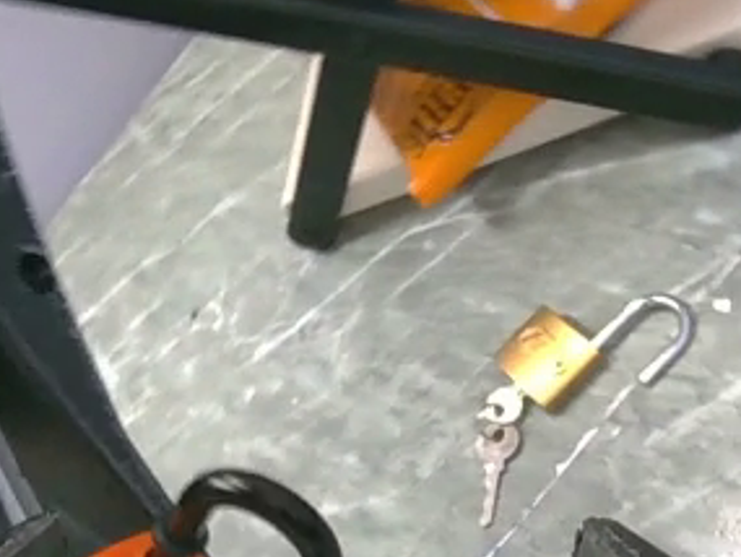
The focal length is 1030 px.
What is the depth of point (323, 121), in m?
0.455
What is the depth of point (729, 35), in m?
0.402
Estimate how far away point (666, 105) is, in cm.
40.4
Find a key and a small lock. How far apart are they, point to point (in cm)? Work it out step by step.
Key: at (497, 443), depth ≈ 41.3 cm
Small lock: at (549, 352), depth ≈ 40.6 cm
Difference in the image plane ≈ 4.1 cm
Depth difference = 41.3 - 40.6 = 0.7 cm
Total distance = √(difference in the image plane² + depth difference²) = √(4.1² + 0.7²) = 4.2 cm
